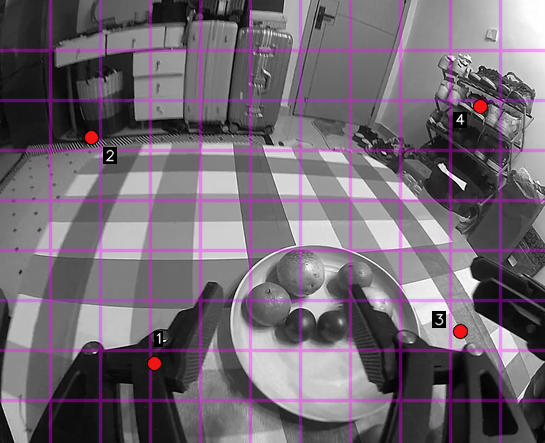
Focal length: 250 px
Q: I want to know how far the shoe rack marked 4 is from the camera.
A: 95.0 centimeters
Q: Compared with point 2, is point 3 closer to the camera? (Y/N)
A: Y
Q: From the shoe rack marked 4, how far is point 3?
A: 144.6 centimeters
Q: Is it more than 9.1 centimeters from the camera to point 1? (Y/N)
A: N
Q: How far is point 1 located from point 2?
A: 192.7 centimeters
